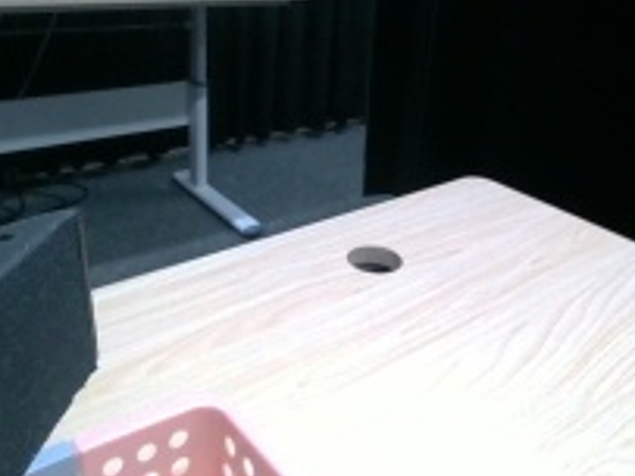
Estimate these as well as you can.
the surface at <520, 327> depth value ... 533 millimetres.
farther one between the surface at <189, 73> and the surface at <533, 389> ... The surface at <189, 73>.
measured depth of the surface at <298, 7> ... 2670 millimetres.
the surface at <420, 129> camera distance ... 1828 millimetres.
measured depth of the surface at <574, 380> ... 480 millimetres.
